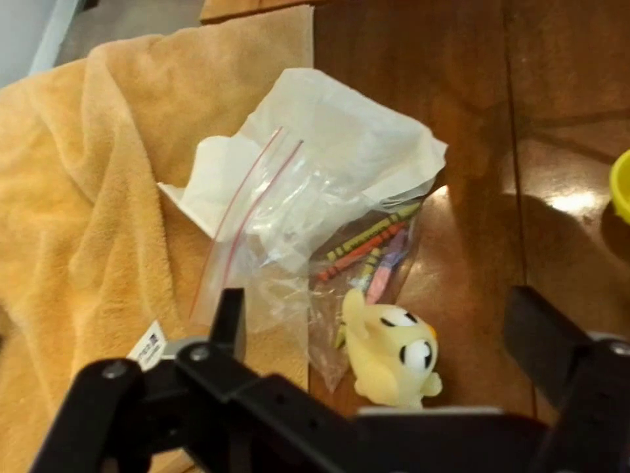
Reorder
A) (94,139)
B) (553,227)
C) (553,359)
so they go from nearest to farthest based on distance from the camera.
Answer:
(553,359) → (553,227) → (94,139)

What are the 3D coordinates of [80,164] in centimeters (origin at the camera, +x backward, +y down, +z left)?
(-51.4, -7.9, 25.7)

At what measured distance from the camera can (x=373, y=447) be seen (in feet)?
0.252

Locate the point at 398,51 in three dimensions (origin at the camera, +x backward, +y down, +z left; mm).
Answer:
(-455, -172, -77)

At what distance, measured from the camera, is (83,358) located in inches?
16.21

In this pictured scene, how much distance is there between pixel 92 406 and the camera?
9.3 cm

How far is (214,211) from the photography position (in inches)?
16.01

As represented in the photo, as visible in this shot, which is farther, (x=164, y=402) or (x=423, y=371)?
(x=423, y=371)

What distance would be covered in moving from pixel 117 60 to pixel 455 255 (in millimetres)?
460

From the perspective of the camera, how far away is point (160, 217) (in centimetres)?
44.3

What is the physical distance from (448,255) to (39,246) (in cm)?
40.6

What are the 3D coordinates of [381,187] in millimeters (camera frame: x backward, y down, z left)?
(-387, -39, -52)

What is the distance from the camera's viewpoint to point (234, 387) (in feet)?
0.312

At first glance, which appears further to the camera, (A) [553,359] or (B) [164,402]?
(A) [553,359]

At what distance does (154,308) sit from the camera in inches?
15.94

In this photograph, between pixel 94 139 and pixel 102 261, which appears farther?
pixel 94 139

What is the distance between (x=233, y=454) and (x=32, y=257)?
48.4 cm

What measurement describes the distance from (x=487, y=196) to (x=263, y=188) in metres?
0.170

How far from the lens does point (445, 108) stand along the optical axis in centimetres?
41.5

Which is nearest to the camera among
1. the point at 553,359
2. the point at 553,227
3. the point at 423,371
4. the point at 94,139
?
the point at 553,359

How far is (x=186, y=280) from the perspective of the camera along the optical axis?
424 mm

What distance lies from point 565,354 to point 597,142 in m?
0.286

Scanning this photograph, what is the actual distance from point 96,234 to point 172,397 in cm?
40.1
